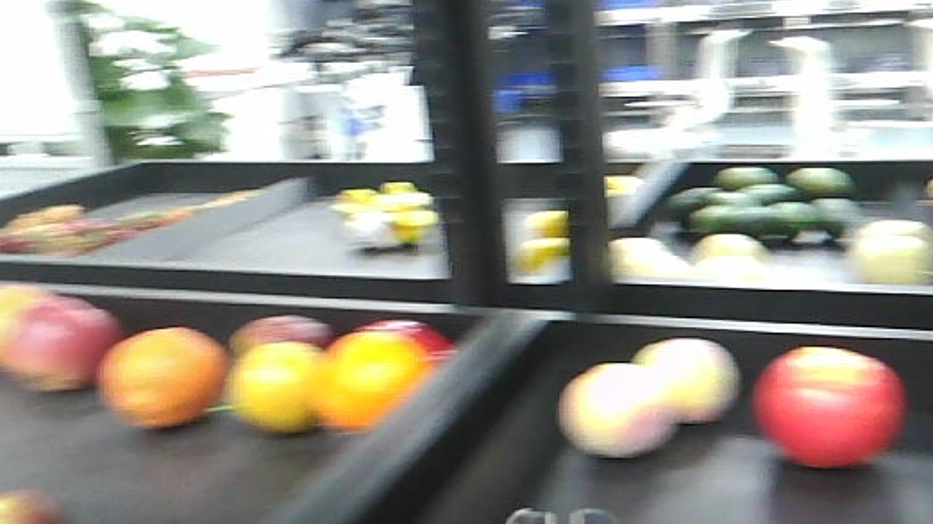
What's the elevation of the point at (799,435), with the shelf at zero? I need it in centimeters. 3.4 cm
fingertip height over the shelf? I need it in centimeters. 28.1 cm
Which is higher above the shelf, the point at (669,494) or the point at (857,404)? The point at (857,404)
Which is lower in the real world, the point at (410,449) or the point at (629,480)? The point at (629,480)
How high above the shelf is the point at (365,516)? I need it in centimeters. 6.3 cm
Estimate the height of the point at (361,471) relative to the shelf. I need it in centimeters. 6.7 cm
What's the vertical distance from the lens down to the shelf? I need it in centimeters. 35.5 cm
